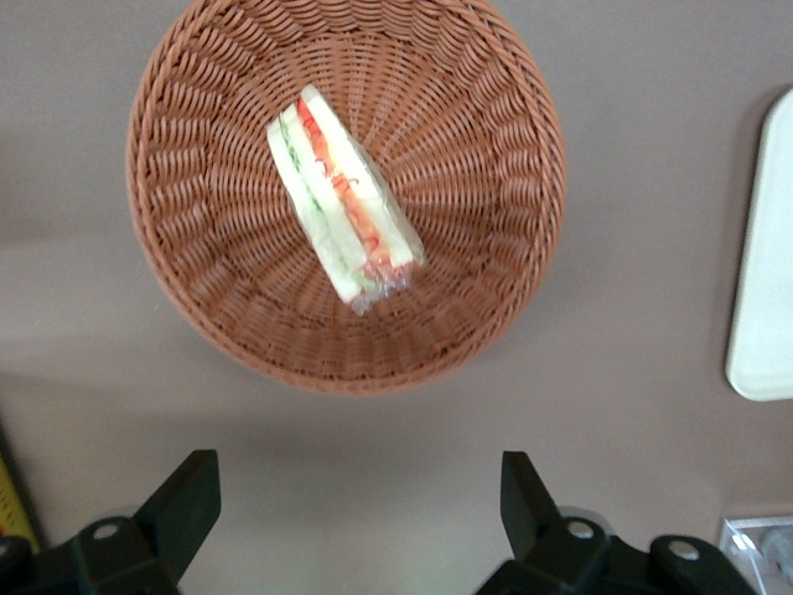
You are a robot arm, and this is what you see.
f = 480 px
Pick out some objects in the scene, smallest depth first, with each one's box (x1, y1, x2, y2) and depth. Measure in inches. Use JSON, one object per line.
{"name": "wrapped sandwich", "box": [268, 86, 425, 315], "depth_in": 10.4}
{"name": "brown wicker basket", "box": [128, 0, 565, 394], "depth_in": 13.4}
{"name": "white plastic tray", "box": [726, 92, 793, 400], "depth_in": 16.8}

